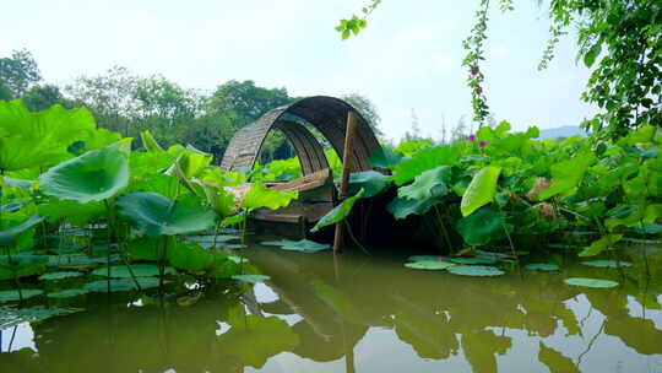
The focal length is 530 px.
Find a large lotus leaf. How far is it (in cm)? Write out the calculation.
Position in the image: (163, 214)
Edges: (117, 205), (213, 223)
Apparent span = √((213 − 117)² + (223 − 205)²) = 98 px
Physical span ≈ 52.1 cm
Distance from the camera = focal length × physical span / apparent span = 530 × 52.1 / 98 = 281.8 cm
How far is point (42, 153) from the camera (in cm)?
288.2
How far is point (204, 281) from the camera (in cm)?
324.2
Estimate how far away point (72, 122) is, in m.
3.027
